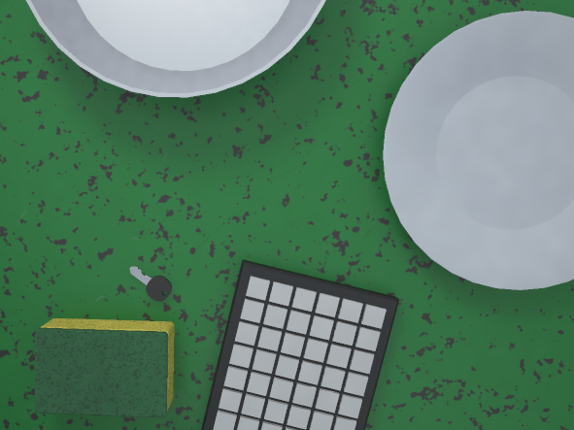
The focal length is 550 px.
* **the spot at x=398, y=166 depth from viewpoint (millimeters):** 435
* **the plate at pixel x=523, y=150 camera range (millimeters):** 451
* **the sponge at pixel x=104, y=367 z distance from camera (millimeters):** 417
